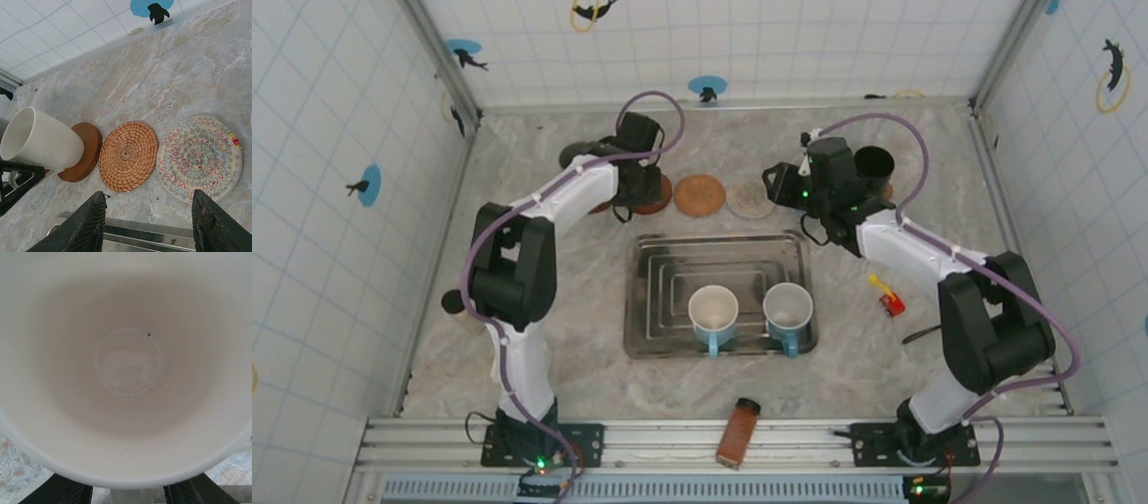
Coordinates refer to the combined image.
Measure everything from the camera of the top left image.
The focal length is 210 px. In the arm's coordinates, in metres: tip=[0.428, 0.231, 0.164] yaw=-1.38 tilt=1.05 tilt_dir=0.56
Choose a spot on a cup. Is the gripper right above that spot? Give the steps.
Cup: at (41, 142)
Where the gripper would land: (227, 219)
Gap right in the picture ~ -0.202 m
Gap up in the picture ~ 0.096 m
Picture right, in the arm's axes = (cos(yaw), sin(yaw)) = (cos(-1.38), sin(-1.38)) = (0.190, -0.982)
Picture up, in the arm's axes = (-sin(yaw), cos(yaw)) = (0.982, 0.190)
Move = gap right * picture right + gap up * picture up = -0.202 * (0.190, -0.982) + 0.096 * (0.982, 0.190) = (0.056, 0.217) m
New position = tip + move = (0.428, 0.231) + (0.056, 0.217) = (0.484, 0.448) m
Length of the move = sqrt(0.056**2 + 0.217**2) = 0.224 m
Lined up (within 0.02 m)? 0.224 >= 0.02, so no
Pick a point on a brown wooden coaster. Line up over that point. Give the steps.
Brown wooden coaster: at (86, 153)
Where the gripper would land: (227, 219)
Gap right in the picture ~ -0.208 m
Gap up in the picture ~ 0.108 m
Picture right, in the arm's axes = (cos(yaw), sin(yaw)) = (cos(-1.38), sin(-1.38)) = (0.190, -0.982)
Picture up, in the arm's axes = (-sin(yaw), cos(yaw)) = (0.982, 0.190)
Move = gap right * picture right + gap up * picture up = -0.208 * (0.190, -0.982) + 0.108 * (0.982, 0.190) = (0.067, 0.225) m
New position = tip + move = (0.428, 0.231) + (0.067, 0.225) = (0.495, 0.456) m
Length of the move = sqrt(0.067**2 + 0.225**2) = 0.235 m
Lined up to begin with (within 0.02 m)? 0.235 >= 0.02, so no
